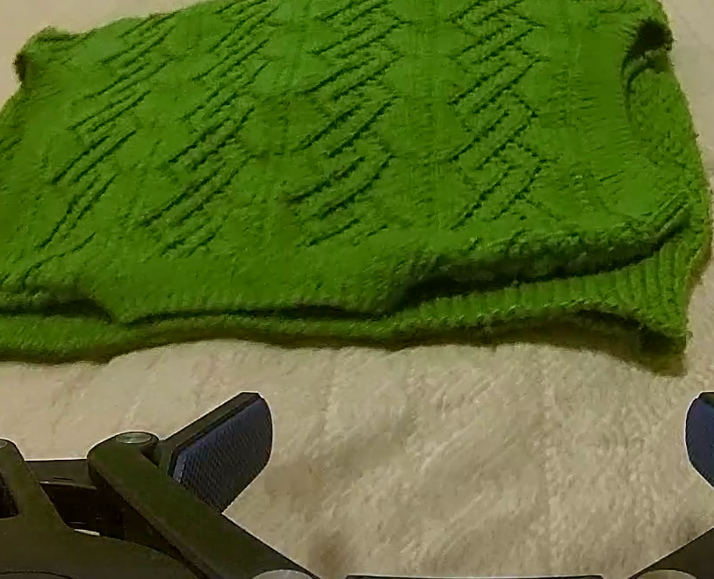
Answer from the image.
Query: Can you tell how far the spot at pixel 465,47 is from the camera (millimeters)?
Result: approximately 318 mm
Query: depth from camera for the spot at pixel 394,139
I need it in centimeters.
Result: approximately 28.1 cm
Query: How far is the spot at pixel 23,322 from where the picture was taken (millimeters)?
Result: approximately 261 mm
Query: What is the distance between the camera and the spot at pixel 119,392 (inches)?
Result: approximately 9.2 in
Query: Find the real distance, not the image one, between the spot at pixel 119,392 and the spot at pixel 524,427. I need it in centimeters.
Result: approximately 14.8 cm
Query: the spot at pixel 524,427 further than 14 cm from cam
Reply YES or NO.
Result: YES
